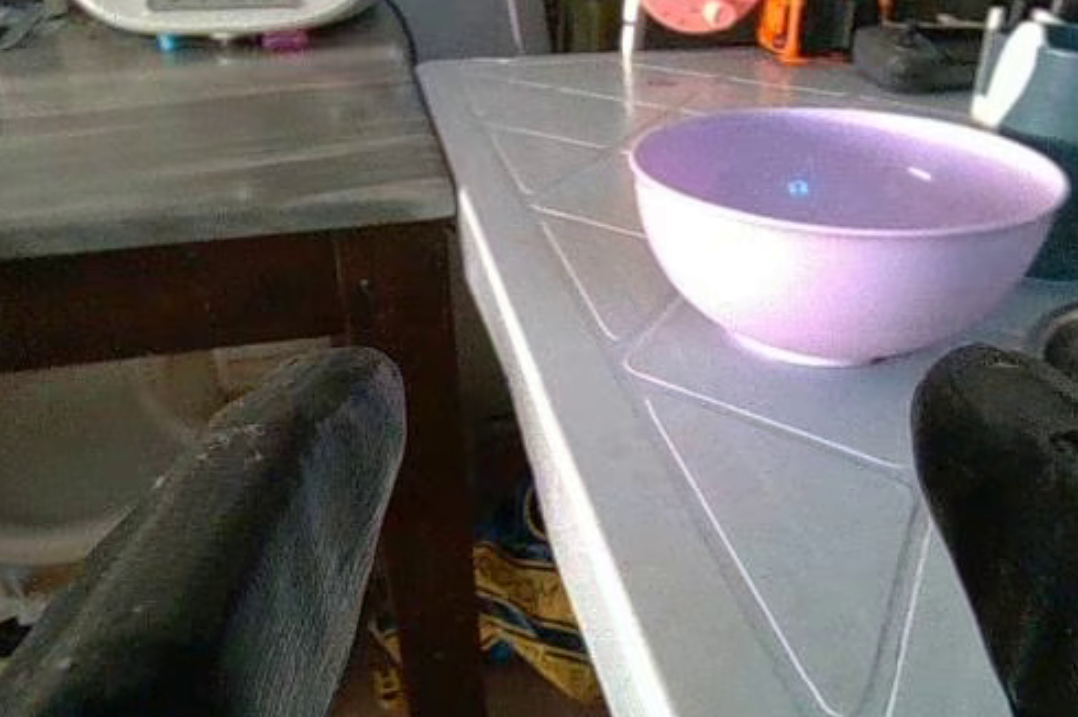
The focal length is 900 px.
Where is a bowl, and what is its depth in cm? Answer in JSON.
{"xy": [839, 236], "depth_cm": 23.8}
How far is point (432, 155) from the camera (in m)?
0.50
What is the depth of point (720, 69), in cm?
71.7
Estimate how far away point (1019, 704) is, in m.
0.08
